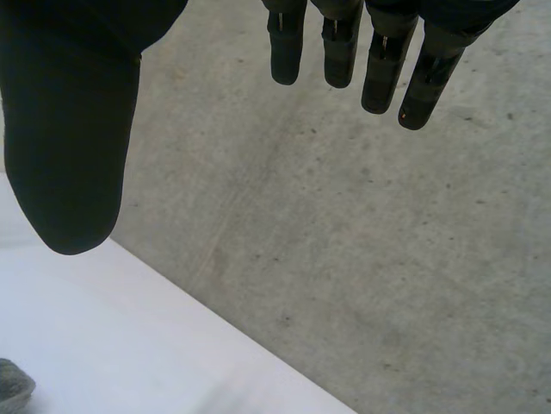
The estimated depth of the spot at (x=443, y=272) from the camera is 60 cm.
Relative to the camera, the spot at (x=170, y=96) sits at a depth of 76 cm.
The spot at (x=207, y=54) has a depth from the camera of 73 cm.
Of the spot at (x=481, y=245) and the spot at (x=181, y=395), the camera is closer to the spot at (x=181, y=395).
Comparing how far the spot at (x=144, y=185) and the spot at (x=117, y=298) are from the camera, the farther is the spot at (x=144, y=185).
The Euclidean distance from the spot at (x=443, y=272) to the spot at (x=481, y=245) measures 8 cm.
